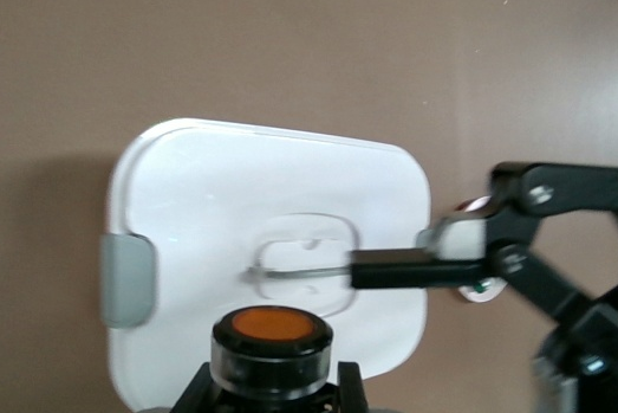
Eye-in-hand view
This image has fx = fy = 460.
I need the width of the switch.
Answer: ~1.3 in
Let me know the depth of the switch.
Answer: ~5.0 in
